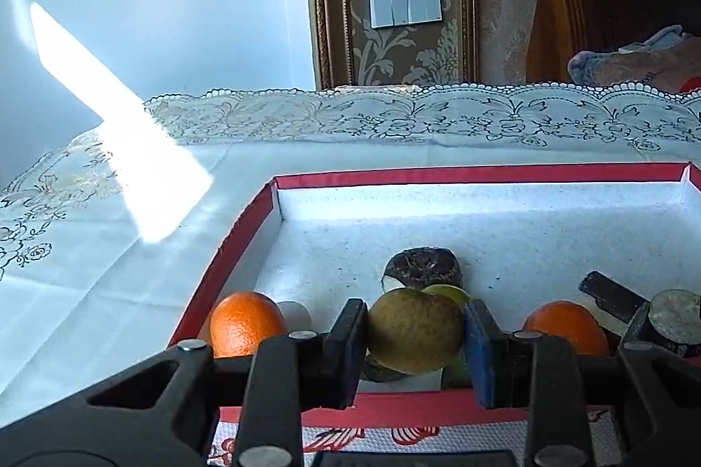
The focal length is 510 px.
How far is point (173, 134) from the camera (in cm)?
56.5
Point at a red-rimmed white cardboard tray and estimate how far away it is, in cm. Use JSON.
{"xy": [313, 242], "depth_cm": 33.0}
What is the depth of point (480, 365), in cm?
11.3
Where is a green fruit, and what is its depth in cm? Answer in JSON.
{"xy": [414, 330], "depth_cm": 13.9}
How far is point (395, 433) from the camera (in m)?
0.195
